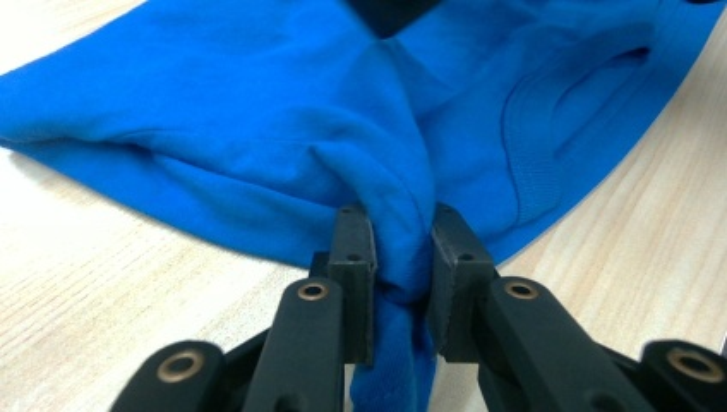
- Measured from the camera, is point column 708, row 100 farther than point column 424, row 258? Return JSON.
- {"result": true}
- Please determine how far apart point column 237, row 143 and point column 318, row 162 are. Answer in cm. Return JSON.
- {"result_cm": 2.7}
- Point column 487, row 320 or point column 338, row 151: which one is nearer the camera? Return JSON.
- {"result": "point column 487, row 320"}
